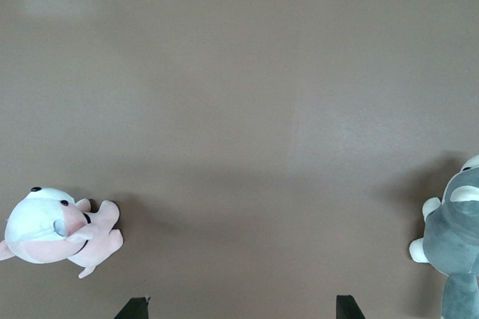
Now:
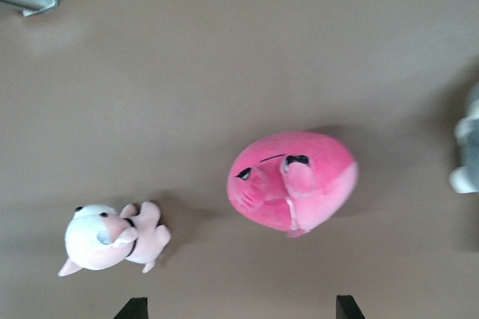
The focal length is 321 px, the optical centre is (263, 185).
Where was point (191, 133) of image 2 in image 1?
[181, 144]
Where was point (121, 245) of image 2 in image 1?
[78, 240]
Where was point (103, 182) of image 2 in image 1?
[61, 167]
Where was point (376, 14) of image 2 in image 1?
[381, 93]
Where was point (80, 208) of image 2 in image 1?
[38, 189]
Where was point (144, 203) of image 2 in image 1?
[104, 201]
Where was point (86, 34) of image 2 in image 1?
[99, 15]
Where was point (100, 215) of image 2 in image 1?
[60, 202]
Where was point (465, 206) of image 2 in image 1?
[415, 273]
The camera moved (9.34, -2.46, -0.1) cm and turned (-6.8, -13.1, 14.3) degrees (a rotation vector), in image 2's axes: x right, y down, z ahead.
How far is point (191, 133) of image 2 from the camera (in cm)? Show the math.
Match in image 1: (181, 144)
Lens distortion: small
Corrected for the turn = (181, 144) rotated by (6.8, 13.1, -14.3) degrees = (243, 119)
Parallax in x = 243 − 191 = 52 px
Pixels from centre = 243 − 263 = -20 px
Depth = (focal length × move right − pixels from centre × move ahead) / parallax = (321 × 9.34 − (-20) × (-0.1)) / 52 = (2998.14 − 2) / 52 = 2996.14 / 52 = 57.6 cm
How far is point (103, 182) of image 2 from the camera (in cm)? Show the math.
Match in image 1: (61, 167)
Lens distortion: small
Corrected for the turn = (61, 167) rotated by (6.8, 13.1, -14.3) degrees = (148, 170)
Parallax in x = 148 − 103 = 45 px
Pixels from centre = 148 − 263 = -115 px
Depth = (focal length × move right − pixels from centre × move ahead) / parallax = (321 × 9.34 − (-115) × (-0.1)) / 45 = (2998.14 − 11.5) / 45 = 2986.64 / 45 = 66.4 cm
